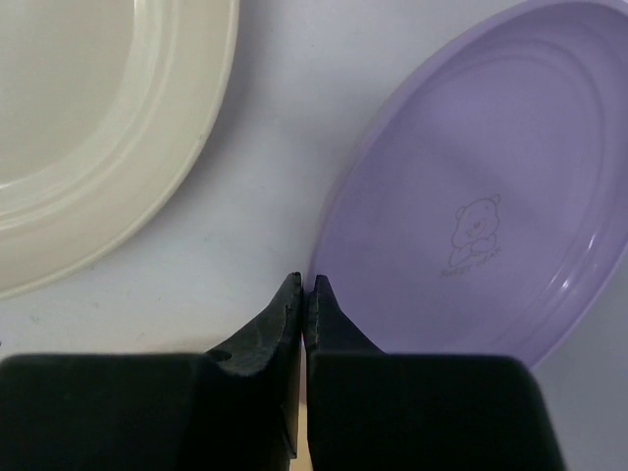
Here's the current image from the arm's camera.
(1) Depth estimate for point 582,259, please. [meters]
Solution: 0.21
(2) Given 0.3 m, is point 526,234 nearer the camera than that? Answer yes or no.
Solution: yes
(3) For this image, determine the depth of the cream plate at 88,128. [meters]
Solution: 0.13
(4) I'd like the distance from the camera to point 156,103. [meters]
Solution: 0.13
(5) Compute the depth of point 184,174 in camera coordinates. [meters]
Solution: 0.12
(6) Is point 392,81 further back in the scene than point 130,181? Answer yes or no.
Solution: yes
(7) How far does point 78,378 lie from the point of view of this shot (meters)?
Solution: 0.03
